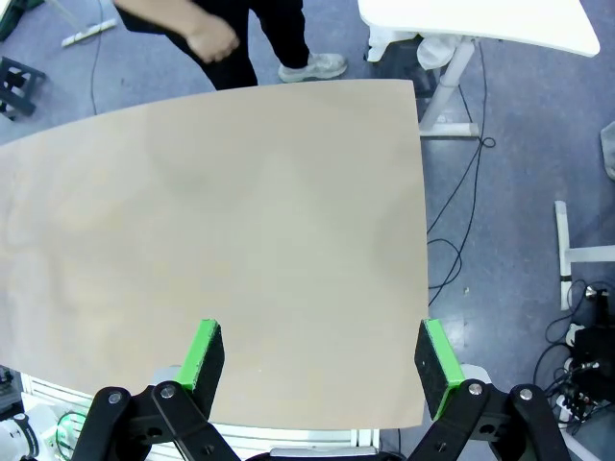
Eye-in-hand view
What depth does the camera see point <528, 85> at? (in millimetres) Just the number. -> 1389
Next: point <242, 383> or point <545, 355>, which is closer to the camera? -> point <242, 383>
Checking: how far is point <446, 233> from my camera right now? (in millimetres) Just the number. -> 1396
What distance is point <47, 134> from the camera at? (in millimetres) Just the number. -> 644
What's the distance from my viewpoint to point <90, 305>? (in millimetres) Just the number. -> 594
